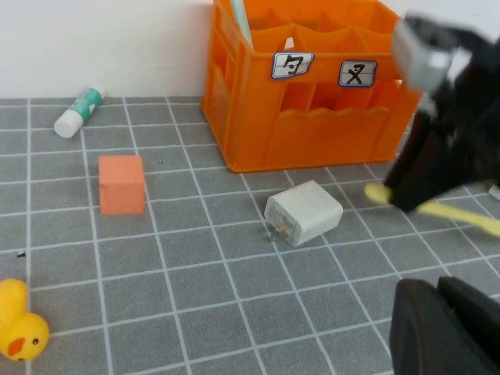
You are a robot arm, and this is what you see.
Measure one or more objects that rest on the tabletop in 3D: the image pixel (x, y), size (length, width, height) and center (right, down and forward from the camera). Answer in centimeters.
- orange cube: [122, 183]; [3.6, 3.4, 3.8]; [-11.3, 0.0, 41.8] cm
- white power adapter: [301, 213]; [6.1, 4.8, 3.1]; [4.8, 2.7, 43.7] cm

